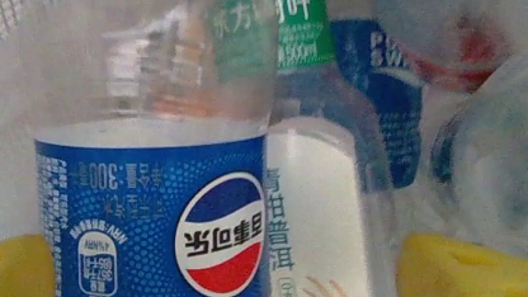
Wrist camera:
[request] How far to the side of the end effector does the blue-capped bottle at pixel 141,222 lie? I need it in centimeters.
[reply] 1.7 cm left.
[request] Give me the range from the camera to the blue-capped bottle at pixel 141,222. I need it in centimeters.
[reply] 10.4 cm.
